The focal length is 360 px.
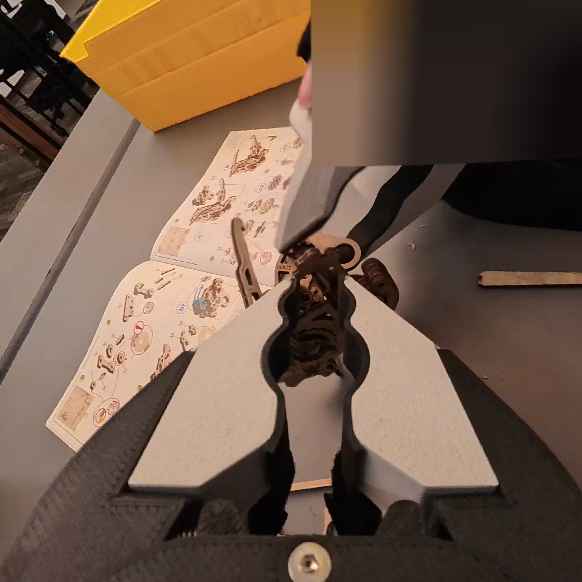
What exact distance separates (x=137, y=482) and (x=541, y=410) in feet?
0.50

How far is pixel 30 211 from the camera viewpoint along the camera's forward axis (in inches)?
20.39

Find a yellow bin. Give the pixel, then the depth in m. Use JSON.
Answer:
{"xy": [193, 23], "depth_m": 0.335}

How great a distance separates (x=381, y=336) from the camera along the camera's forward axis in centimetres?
9.8

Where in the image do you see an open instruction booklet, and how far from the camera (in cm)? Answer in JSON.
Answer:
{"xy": [179, 303], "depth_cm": 27.0}

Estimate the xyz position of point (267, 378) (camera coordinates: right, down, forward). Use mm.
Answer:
(-5, 22, 87)

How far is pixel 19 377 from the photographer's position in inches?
13.14

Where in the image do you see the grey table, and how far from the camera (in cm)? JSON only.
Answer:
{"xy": [543, 396], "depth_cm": 14.3}

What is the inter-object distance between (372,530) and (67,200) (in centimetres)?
49.9

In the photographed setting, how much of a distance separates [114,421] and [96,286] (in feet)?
1.00

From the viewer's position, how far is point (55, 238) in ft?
1.45

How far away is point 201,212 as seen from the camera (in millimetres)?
324

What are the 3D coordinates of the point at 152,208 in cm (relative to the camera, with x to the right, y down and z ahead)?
(-13.3, -7.8, 37.4)

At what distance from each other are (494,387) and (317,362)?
81mm

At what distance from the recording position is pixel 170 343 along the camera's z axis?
257 millimetres

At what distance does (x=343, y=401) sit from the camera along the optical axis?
184 mm

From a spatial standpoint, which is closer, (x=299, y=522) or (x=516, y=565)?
(x=516, y=565)

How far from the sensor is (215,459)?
0.223 ft
